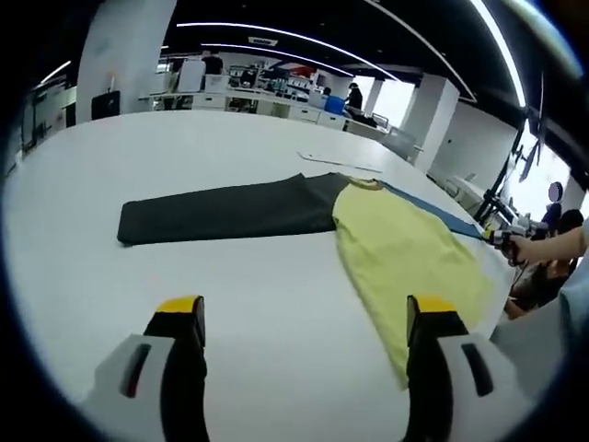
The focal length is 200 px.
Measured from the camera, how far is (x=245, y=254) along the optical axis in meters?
0.207

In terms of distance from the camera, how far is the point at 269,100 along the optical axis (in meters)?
2.064

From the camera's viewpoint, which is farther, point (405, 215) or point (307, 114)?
point (307, 114)

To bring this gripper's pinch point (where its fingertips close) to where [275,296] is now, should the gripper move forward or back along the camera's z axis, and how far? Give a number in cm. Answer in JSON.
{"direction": "forward", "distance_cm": 5.1}

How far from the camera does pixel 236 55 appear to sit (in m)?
4.479

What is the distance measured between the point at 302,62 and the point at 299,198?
7187 millimetres

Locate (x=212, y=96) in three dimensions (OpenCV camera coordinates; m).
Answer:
(-0.996, -1.306, 1.645)

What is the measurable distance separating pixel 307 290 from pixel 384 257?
5.18 inches

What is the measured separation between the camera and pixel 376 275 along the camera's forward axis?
227 millimetres

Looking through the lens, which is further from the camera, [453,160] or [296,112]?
[453,160]

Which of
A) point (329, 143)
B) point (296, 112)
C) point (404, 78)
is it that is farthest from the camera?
point (404, 78)

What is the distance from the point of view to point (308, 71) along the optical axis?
5.435 meters

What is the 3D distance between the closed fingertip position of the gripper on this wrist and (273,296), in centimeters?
6.3

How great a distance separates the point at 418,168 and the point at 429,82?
219.7cm

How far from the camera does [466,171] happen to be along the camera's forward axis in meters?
3.333

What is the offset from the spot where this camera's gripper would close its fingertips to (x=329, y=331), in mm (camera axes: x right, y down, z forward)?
(26, 57, 33)

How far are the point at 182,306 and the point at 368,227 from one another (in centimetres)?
28.4

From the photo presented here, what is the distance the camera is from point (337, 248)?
0.255 metres

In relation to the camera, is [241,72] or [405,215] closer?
[405,215]

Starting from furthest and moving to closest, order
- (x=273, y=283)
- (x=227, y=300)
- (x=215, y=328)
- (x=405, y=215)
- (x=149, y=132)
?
(x=149, y=132), (x=405, y=215), (x=273, y=283), (x=227, y=300), (x=215, y=328)

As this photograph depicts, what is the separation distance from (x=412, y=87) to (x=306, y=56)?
3.610m

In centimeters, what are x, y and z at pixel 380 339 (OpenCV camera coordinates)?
(7.8, 12.5, 15.8)

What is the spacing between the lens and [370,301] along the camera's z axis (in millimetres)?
193

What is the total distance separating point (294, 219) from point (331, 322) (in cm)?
15.3

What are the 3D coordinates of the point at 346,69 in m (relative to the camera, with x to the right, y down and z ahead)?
(1.545, -5.292, 5.413)

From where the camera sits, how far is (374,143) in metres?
1.113

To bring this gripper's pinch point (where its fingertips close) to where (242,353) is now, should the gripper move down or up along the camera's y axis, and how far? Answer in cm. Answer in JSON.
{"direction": "down", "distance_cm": 5.9}
